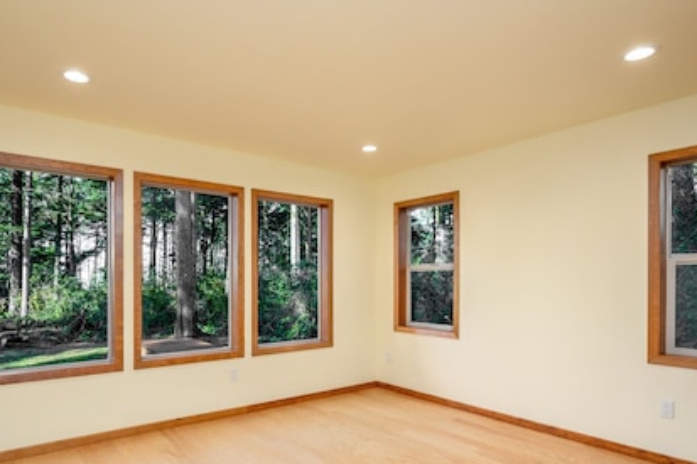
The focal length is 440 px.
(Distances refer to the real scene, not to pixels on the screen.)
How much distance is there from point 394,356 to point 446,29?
362 cm

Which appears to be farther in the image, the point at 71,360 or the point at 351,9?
the point at 71,360

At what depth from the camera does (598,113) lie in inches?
139

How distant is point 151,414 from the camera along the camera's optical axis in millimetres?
3414

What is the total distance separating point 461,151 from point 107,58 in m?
3.08

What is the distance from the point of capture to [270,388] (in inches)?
166

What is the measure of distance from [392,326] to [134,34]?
3841mm

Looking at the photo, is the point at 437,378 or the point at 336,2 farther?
the point at 437,378

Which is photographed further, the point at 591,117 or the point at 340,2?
the point at 591,117

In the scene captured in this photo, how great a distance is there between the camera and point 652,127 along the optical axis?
341 cm

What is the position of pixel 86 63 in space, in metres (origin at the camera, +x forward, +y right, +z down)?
(2.45, -1.47, -0.93)

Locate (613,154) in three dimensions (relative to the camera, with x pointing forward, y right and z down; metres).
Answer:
(3.57, 1.95, -0.55)

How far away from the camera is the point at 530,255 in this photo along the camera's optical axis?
13.0ft

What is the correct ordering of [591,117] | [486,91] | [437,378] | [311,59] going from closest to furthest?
[311,59]
[486,91]
[591,117]
[437,378]

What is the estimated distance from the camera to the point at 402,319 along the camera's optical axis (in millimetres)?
5015

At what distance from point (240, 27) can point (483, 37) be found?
120cm

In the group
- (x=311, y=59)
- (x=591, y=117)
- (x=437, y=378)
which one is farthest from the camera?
(x=437, y=378)

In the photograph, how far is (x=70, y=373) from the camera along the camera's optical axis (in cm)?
307

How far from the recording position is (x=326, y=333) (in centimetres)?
481

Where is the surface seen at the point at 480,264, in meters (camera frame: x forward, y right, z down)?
(4.32, 1.22, 0.33)

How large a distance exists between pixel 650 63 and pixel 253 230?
3143mm

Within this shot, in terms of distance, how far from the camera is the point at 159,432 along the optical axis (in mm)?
3379

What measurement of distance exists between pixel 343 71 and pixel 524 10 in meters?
0.96
